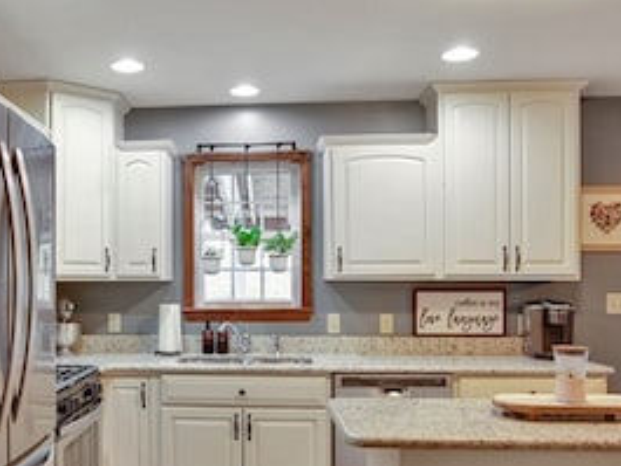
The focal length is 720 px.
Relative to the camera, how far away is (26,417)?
1689 millimetres

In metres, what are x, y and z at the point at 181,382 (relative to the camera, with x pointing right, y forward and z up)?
(-0.66, 3.56, -0.77)

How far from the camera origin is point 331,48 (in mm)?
3432

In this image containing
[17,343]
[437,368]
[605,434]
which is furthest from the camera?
[437,368]

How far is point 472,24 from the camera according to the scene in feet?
10.7

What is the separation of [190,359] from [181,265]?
0.63 meters

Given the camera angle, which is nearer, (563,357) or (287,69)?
(563,357)

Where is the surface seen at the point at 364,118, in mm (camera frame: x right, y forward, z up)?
(282, 4403, 661)

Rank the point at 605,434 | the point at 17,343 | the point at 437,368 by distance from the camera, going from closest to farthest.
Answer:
the point at 17,343 < the point at 605,434 < the point at 437,368

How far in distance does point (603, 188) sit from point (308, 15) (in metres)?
2.27

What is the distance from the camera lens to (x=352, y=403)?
2.30m

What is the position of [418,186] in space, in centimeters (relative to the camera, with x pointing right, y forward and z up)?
(55, 408, 24)

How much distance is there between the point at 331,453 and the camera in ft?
11.8

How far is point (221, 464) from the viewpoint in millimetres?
3547

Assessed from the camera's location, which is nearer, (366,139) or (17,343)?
(17,343)

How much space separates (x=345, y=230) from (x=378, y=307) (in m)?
0.56

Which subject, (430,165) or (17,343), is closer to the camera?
(17,343)

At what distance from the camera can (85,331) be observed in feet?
13.7

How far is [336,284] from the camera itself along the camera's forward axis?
4287 mm

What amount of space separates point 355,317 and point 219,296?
31.8 inches

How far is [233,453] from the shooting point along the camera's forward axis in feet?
11.7

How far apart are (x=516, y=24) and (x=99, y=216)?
2.21m

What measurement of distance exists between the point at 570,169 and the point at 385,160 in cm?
94
